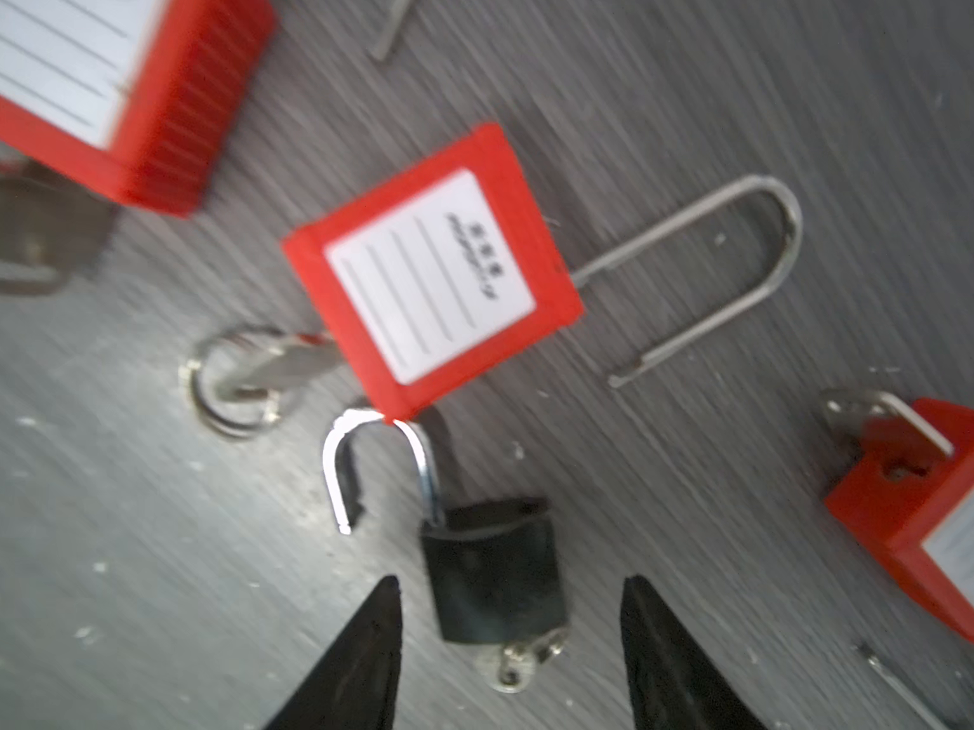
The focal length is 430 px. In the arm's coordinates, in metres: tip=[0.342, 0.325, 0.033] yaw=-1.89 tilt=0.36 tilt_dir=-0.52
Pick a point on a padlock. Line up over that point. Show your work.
Padlock: at (490, 543)
Where the gripper would land: (509, 580)
Gap right in the image ≈ -0.004 m
Gap up in the image ≈ 0.009 m
Image right, in the arm's axes = (cos(yaw), sin(yaw)) = (cos(-1.89), sin(-1.89)) = (-0.314, -0.949)
Image up, in the arm's axes = (-sin(yaw), cos(yaw)) = (0.949, -0.314)
Move = gap right × image right + gap up × image up = -0.004 × (-0.314, -0.949) + 0.009 × (0.949, -0.314) = (0.010, 0.001) m
New position = tip + move = (0.342, 0.325) + (0.010, 0.001) = (0.352, 0.326) m
Length of the move = √(0.010² + 0.001²) = 0.010 m
Already lined up (within 0.02 m)? 0.010 < 0.02, so yes
